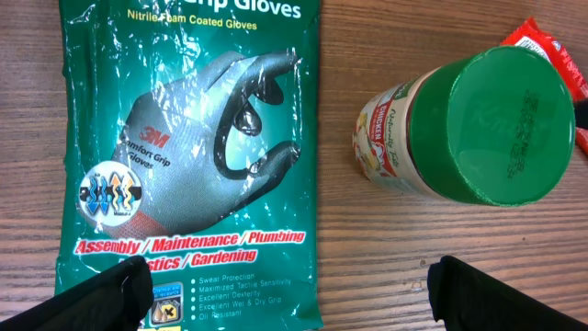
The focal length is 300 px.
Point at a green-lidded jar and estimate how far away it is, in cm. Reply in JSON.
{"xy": [464, 132], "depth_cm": 11.6}
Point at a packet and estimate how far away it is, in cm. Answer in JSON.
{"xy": [190, 72], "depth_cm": 15.5}
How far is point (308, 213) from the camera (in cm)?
17.4
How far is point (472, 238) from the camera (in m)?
0.217
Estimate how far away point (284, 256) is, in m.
0.168
